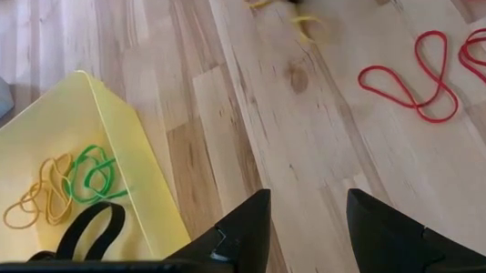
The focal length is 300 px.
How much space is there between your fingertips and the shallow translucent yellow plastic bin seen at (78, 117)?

The shallow translucent yellow plastic bin seen at (78, 117) lies roughly 330mm from the fingertips.

